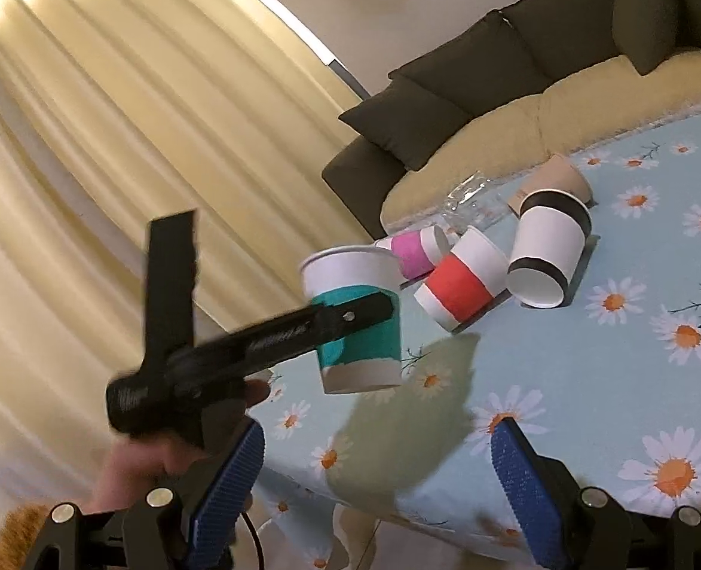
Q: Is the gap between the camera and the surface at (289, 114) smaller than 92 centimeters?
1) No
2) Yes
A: 1)
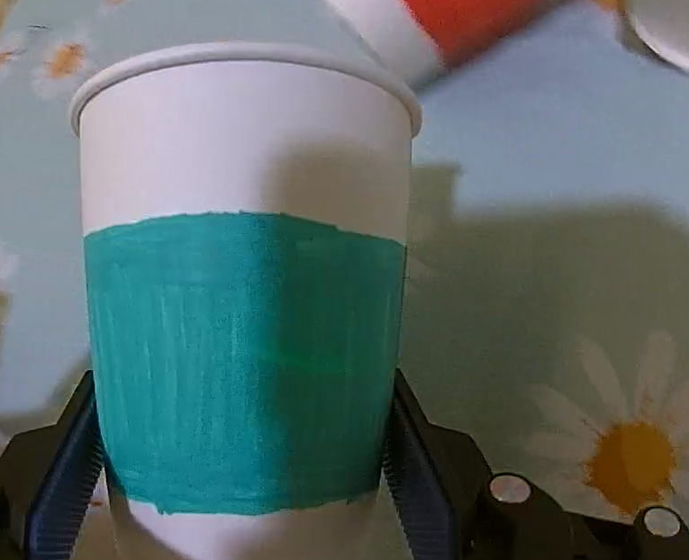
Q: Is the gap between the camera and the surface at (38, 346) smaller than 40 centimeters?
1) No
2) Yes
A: 2)
